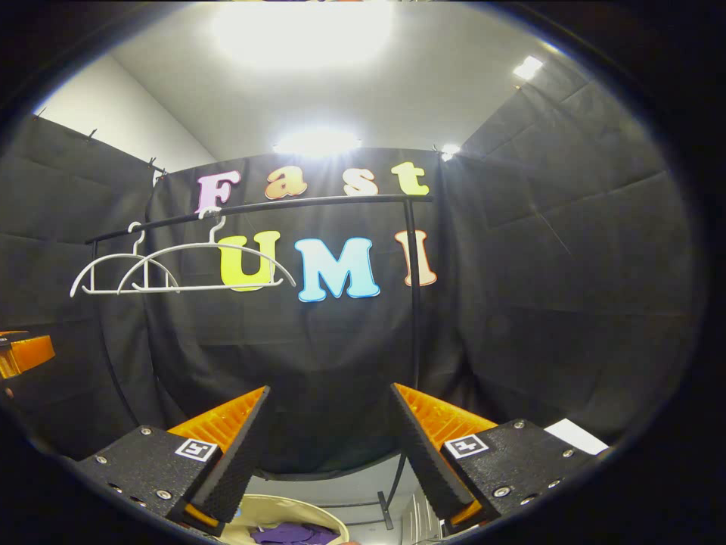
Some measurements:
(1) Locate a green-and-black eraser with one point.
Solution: No green-and-black eraser in view, so I can't say.
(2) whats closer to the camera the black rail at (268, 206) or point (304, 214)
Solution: Of point (304, 214) and the black rail at (268, 206), the one nearer the lens is the black rail at (268, 206).
